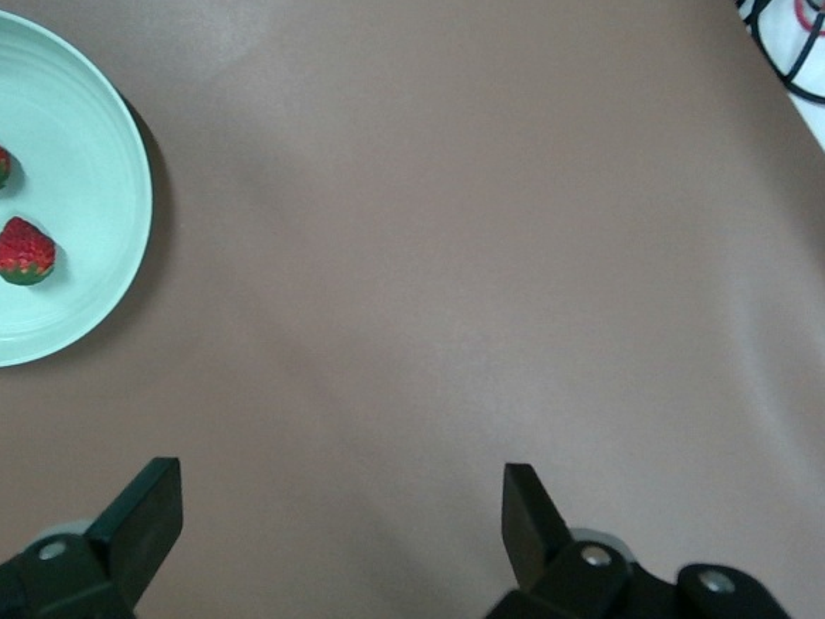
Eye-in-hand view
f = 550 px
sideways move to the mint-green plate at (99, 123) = 15.2 cm to the left
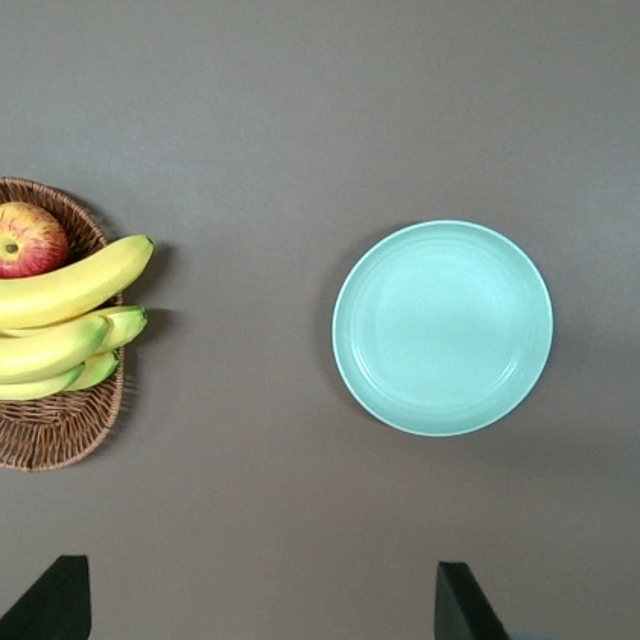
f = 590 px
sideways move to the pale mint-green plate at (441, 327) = 14.2 cm to the right
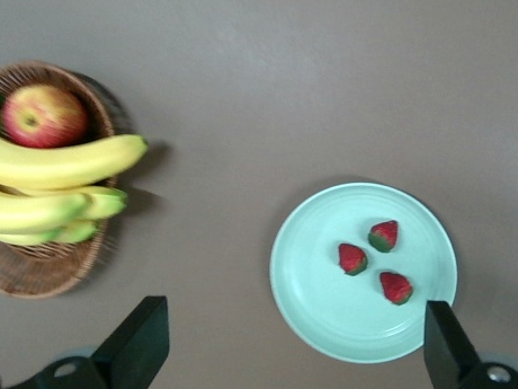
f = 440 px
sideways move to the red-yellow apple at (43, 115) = 28.2 cm to the left
